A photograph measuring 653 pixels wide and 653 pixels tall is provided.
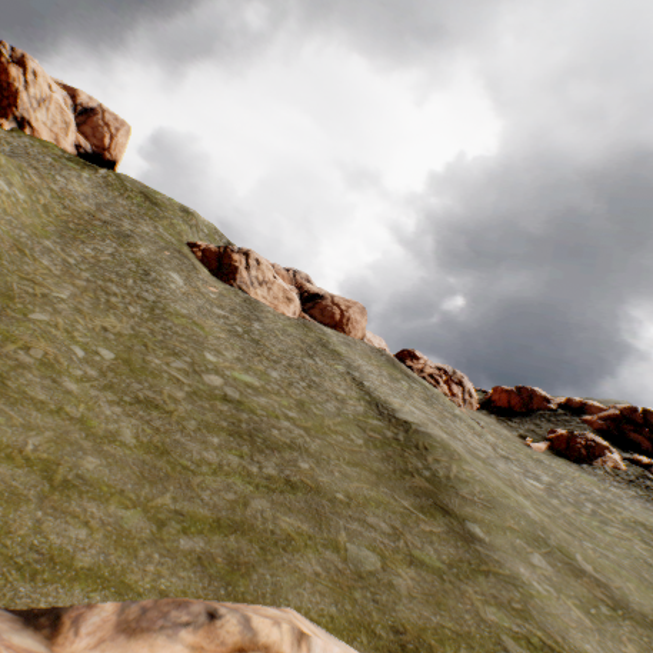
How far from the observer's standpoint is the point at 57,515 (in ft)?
38.2

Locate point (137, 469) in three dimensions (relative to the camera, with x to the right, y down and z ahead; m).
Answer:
(-6.18, 4.61, 15.24)

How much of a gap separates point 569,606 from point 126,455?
1625 centimetres

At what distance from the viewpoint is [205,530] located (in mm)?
13829

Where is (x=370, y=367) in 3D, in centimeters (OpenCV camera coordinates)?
(411, 375, 4362)

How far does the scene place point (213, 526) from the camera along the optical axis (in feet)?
46.5

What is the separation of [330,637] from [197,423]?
1176cm

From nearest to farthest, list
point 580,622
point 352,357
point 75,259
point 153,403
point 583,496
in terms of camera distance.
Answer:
point 580,622, point 153,403, point 75,259, point 583,496, point 352,357

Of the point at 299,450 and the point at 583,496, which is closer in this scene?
the point at 299,450

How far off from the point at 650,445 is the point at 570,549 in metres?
39.7

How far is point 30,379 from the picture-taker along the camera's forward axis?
16674 millimetres

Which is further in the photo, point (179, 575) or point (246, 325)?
point (246, 325)

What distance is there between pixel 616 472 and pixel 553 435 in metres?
7.13

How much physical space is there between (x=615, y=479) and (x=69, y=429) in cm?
4789

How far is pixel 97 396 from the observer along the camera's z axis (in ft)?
60.0

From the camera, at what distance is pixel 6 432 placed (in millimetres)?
13527

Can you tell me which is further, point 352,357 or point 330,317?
point 330,317

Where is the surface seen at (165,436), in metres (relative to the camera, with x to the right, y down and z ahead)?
(-6.25, 4.18, 17.93)

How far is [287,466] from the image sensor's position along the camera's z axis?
1950cm

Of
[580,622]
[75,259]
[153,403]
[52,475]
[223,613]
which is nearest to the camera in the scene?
[223,613]

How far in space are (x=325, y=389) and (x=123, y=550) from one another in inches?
820

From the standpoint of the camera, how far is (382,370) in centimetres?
4513

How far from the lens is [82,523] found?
11.8 m
